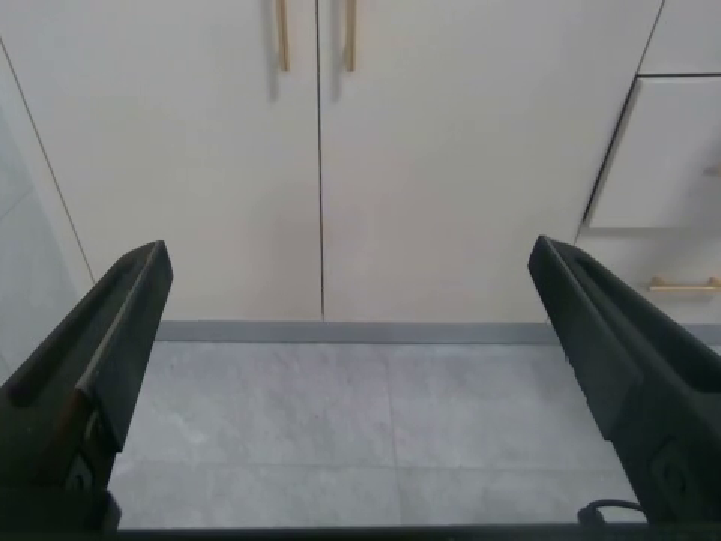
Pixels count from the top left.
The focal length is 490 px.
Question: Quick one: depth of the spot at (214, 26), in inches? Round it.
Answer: Looks like 23 in.

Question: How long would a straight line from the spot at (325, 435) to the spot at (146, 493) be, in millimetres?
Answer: Roughly 305 mm in a straight line.

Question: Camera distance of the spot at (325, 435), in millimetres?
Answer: Somewhere near 853 mm.

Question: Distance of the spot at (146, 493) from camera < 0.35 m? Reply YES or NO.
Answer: NO

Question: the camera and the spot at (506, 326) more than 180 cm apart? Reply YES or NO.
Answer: NO

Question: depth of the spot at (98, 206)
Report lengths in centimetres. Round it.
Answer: About 73 cm.

